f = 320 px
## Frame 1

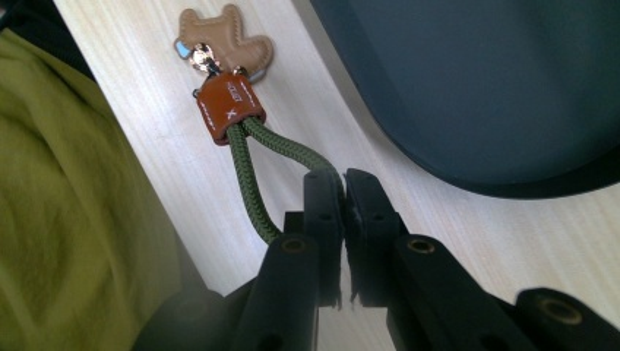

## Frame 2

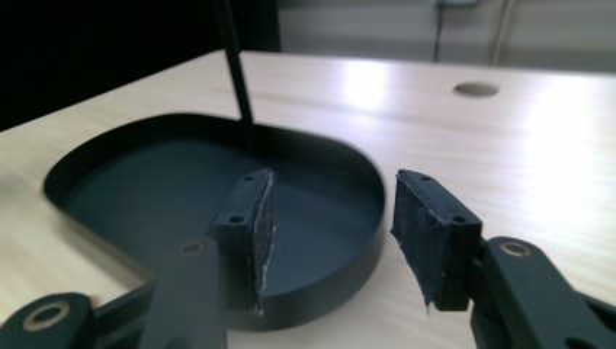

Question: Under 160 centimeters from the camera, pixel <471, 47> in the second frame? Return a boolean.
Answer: true

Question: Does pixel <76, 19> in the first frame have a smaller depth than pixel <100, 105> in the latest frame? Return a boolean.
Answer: true

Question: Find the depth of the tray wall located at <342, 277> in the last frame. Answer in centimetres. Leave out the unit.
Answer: 15.6

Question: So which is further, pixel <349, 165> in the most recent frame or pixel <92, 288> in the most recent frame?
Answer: pixel <349, 165> in the most recent frame

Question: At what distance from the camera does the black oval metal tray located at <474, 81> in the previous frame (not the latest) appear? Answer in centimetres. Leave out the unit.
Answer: 15.9

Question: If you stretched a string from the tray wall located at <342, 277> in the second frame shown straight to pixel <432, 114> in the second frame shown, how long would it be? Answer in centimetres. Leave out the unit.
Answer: 24.7

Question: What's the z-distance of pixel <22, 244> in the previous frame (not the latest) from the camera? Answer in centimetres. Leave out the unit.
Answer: 23.7

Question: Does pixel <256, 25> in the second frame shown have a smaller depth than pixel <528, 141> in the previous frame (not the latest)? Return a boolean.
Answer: false

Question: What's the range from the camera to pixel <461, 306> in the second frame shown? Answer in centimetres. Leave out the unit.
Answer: 7.5

